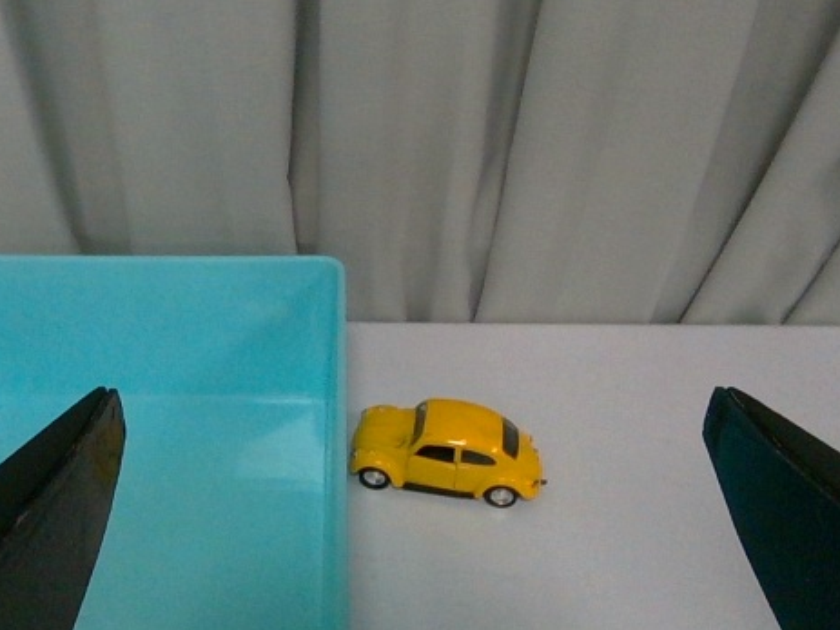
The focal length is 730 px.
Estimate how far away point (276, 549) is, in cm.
37.0
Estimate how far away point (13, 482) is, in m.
0.077
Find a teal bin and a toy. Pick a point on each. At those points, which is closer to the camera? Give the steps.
Teal bin: at (220, 349), depth ≈ 44.1 cm
Toy: at (441, 447), depth ≈ 38.6 cm
Depths: 38.6 < 44.1
Answer: toy
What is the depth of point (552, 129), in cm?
43.0
